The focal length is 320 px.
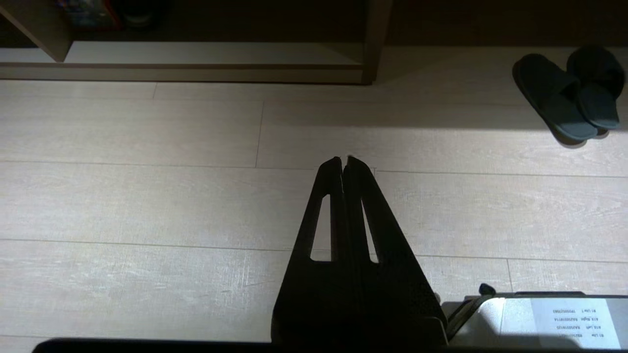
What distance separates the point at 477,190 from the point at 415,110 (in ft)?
0.817

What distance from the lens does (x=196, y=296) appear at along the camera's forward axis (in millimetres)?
675

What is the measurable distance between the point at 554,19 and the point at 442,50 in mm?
341

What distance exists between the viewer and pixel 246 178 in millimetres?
771

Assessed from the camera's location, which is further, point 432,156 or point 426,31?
point 426,31

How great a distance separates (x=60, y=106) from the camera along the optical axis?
0.864 meters

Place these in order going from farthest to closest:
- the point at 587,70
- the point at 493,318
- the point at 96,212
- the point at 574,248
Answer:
1. the point at 587,70
2. the point at 96,212
3. the point at 574,248
4. the point at 493,318

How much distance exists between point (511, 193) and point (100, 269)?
944mm

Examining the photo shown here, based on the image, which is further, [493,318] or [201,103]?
[201,103]

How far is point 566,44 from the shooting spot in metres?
0.871

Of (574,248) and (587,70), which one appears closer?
(574,248)

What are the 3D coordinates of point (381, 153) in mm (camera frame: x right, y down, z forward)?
(161, -63, 781)

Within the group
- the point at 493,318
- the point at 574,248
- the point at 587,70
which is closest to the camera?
the point at 493,318

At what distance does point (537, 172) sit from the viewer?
749mm

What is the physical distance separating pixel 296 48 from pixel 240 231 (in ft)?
1.550

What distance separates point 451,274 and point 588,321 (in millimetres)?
271

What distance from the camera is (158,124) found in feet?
2.735

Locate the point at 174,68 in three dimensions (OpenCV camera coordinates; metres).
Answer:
(-0.363, -0.285, 0.823)

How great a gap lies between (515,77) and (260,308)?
2.815 feet

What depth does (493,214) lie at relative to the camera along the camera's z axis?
0.717 meters

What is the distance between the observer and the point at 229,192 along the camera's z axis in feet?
2.491

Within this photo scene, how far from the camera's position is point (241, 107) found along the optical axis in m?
0.843

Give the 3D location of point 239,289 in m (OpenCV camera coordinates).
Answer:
(-0.160, 0.234, 0.678)
